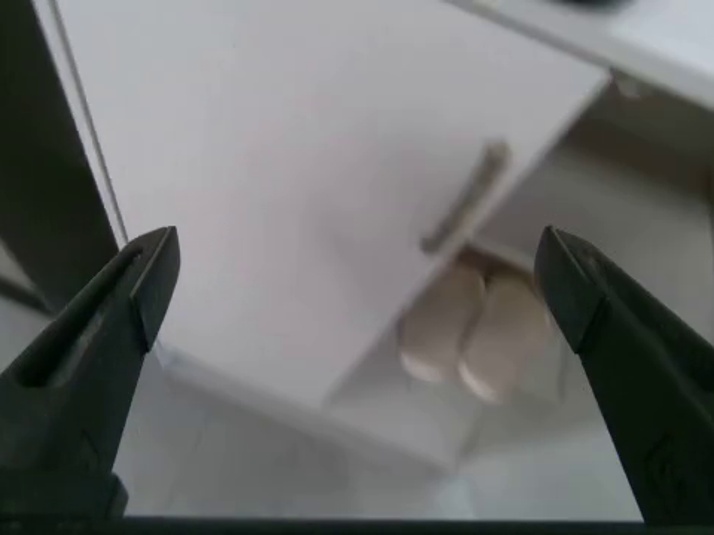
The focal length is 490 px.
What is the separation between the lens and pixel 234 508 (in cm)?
81.6

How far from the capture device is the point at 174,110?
286 mm

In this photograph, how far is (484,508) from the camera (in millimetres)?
668

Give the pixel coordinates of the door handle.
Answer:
(464, 196)

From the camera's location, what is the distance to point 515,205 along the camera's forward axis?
1.562ft

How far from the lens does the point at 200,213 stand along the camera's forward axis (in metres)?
0.366
